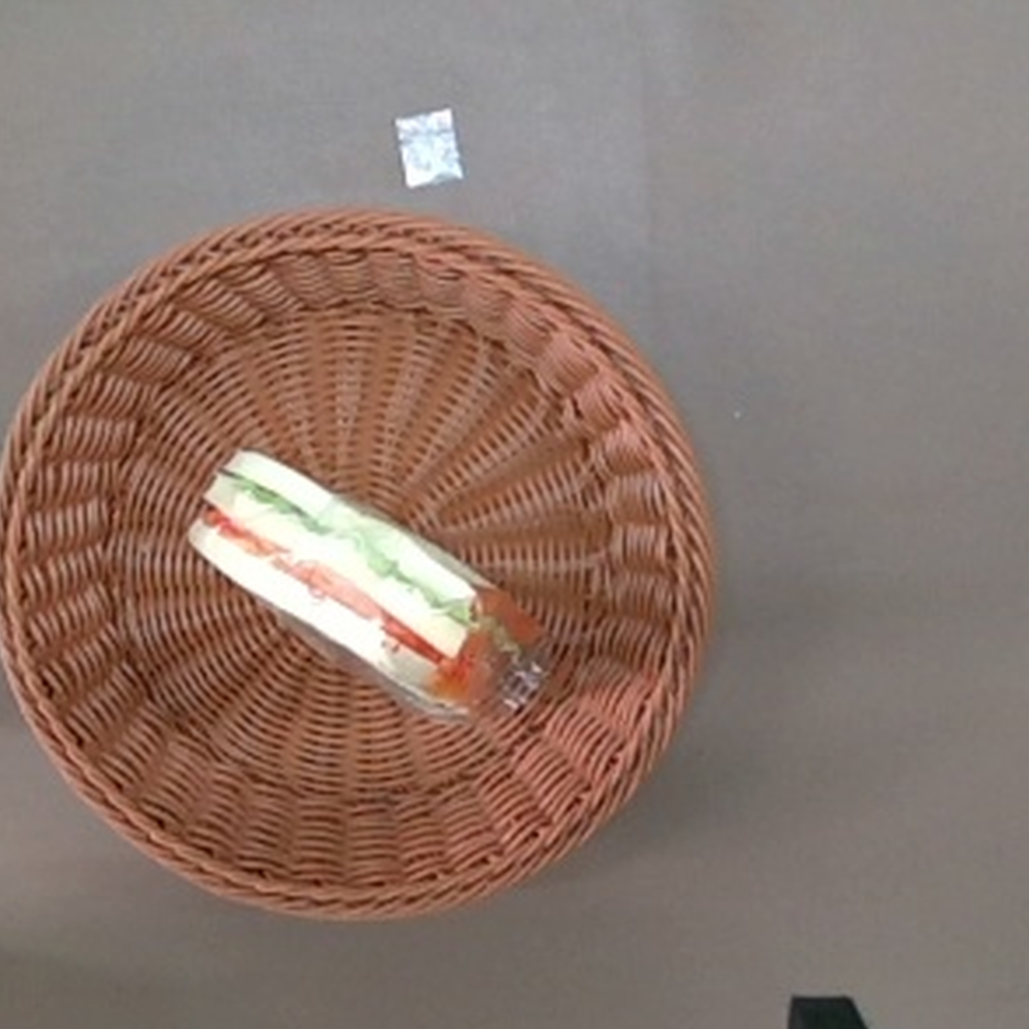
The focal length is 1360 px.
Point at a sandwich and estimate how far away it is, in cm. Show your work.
Location: (372, 589)
Opposite edges: (331, 645), (409, 533)
Span in pixels = sqrt((409 - 331)^2 + (645 - 533)^2) = 136 px
Physical span: about 5.1 cm
Depth = focal length * physical span / span in pixels = 1360 * 5.1 / 136 = 51.0 cm
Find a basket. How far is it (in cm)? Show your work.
Location: (411, 362)
Opposite edges: (350, 211), (350, 915)
Span in pixels = 915 - 211 = 704 px
Physical span: about 29.1 cm
Depth = focal length * physical span / span in pixels = 1360 * 29.1 / 704 = 56.2 cm
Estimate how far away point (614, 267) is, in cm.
59.3
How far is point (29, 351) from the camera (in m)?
0.600
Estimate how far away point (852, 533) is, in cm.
60.7
